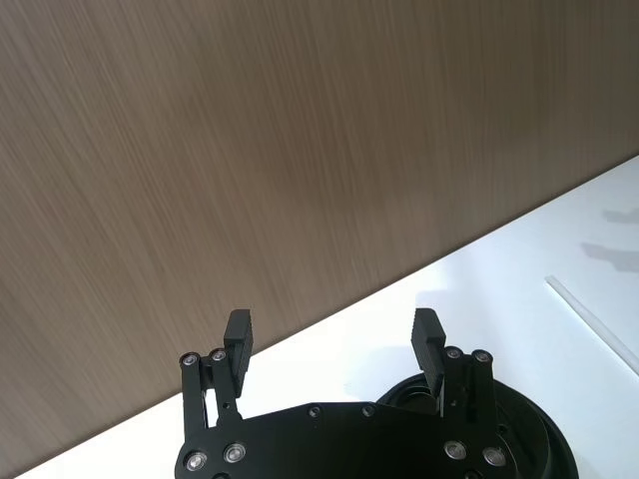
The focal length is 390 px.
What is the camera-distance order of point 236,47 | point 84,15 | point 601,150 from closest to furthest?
point 84,15 < point 236,47 < point 601,150

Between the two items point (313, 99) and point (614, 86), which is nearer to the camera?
point (313, 99)

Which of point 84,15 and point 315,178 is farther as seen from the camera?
point 315,178

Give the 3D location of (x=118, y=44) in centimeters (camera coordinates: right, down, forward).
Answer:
(-14.9, -14.7, 28.9)

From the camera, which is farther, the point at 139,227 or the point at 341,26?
the point at 341,26

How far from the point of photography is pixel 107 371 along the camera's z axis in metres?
0.36

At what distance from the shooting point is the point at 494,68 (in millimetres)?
441

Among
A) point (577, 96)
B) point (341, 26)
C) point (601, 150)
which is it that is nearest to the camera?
point (341, 26)

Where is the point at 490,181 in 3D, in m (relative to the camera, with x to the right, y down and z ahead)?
(0.216, -0.076, 0.490)

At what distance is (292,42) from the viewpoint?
34.1 centimetres

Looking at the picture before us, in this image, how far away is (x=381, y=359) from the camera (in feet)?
1.18

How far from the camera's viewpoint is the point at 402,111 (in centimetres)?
40.8

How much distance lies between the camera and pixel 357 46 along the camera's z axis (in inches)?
14.44

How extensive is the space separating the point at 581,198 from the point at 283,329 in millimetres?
436

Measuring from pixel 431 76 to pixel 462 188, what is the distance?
0.14 metres

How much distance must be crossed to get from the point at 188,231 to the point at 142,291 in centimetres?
6.8

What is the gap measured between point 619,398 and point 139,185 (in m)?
0.39

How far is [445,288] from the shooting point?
0.43 metres

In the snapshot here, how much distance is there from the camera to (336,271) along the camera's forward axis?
17.03 inches

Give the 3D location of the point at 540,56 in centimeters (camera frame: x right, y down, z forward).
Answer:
(26.5, -22.1, 46.5)

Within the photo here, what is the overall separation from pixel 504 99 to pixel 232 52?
0.32 meters

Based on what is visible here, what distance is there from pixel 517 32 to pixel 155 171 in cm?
41.9

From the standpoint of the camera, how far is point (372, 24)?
367 millimetres
